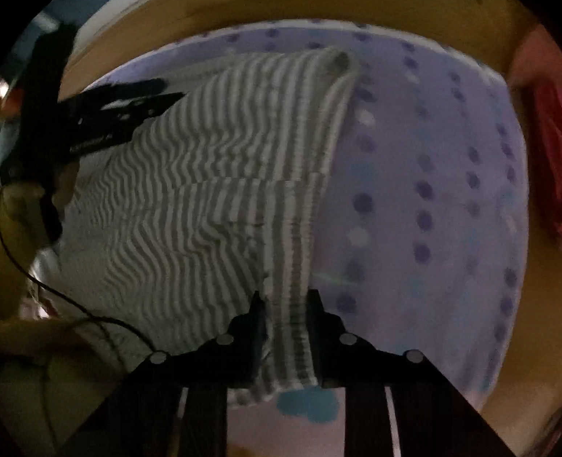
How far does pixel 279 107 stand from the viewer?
0.123 metres

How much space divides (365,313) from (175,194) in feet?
0.453

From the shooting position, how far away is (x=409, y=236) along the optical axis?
111 millimetres

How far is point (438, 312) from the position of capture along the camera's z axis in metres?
0.100

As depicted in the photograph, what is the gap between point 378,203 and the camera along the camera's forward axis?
0.117 m

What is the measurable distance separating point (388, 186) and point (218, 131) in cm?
11.3

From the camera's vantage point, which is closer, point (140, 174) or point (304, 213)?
point (304, 213)

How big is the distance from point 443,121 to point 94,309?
1.076ft

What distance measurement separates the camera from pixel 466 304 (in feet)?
0.317

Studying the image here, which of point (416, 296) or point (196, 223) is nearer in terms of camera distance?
point (416, 296)

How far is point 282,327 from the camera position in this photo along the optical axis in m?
0.108

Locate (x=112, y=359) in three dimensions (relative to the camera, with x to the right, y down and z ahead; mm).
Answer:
(-154, 115, 132)

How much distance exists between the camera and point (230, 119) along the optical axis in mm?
131

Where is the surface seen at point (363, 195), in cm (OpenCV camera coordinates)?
(4.7, -1.9, 11.9)

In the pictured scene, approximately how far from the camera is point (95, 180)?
162 millimetres

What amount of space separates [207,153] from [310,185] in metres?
0.070

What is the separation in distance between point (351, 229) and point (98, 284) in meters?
0.208

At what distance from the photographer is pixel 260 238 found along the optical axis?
115mm

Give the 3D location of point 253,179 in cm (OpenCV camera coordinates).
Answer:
(-1.5, -2.7, 12.2)

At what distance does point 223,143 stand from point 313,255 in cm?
8.9

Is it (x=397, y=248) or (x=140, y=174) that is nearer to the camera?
(x=397, y=248)
